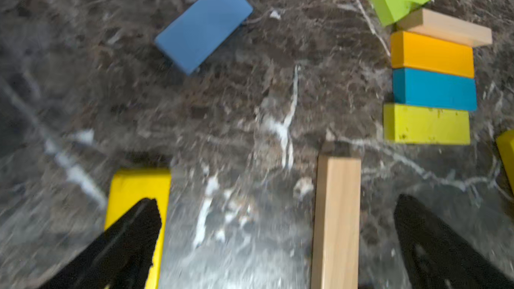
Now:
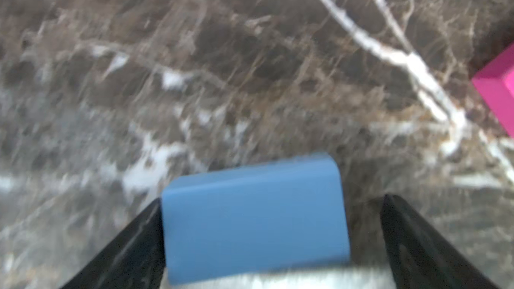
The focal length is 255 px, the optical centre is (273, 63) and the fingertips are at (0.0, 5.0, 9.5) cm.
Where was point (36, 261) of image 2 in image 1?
[124, 17]
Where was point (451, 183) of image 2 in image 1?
[336, 6]
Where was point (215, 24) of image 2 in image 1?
out of view
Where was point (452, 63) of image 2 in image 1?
out of view
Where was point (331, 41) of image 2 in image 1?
out of view
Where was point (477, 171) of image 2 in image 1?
[346, 3]
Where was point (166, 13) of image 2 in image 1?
out of view
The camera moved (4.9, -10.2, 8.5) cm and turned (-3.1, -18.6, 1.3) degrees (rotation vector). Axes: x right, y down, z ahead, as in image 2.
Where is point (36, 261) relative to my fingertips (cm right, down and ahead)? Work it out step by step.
Same point in image 1: (124, 17)
Lens distortion: small
Corrected for the turn = (124, 17) rotated by (3.1, 18.6, -1.3) degrees = (218, 11)
Shift in y = 11 - 261 = -250 px
Pixels from centre = 11 - 63 = -52 px
Depth = (focal length * move down - pixels from centre * move ahead) / shift = (255 * (-10.2) - (-52) * 8.5) / (-250) = (-2601 - (-442)) / (-250) = -2159 / (-250) = 8.6 cm
Right of the camera ~ -8.1 cm
Down from the camera ~ 6.3 cm
Offset = (right, down, depth) - fingertips = (-8.1, 6.3, 8.6) - (0.0, 5.0, 9.5) = (-8.1, 1.3, -0.9) cm
Is that point where the fingertips would close? no
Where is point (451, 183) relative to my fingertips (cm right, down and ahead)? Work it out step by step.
Same point in image 1: (336, 6)
Lens distortion: small
Corrected for the turn = (336, 6) rotated by (3.1, 18.6, -1.3) degrees = (435, -21)
Shift in y = -21 - 183 = -204 px
Pixels from centre = -21 - 63 = -84 px
Depth = (focal length * move down - pixels from centre * move ahead) / shift = (255 * (-10.2) - (-84) * 8.5) / (-204) = (-2601 - (-714)) / (-204) = -1887 / (-204) = 9.2 cm
Right of the camera ~ 6.5 cm
Down from the camera ~ 4.1 cm
Offset = (right, down, depth) - fingertips = (6.5, 4.1, 9.2) - (0.0, 5.0, 9.5) = (6.5, -0.9, -0.3) cm
Is that point where the fingertips would close? no
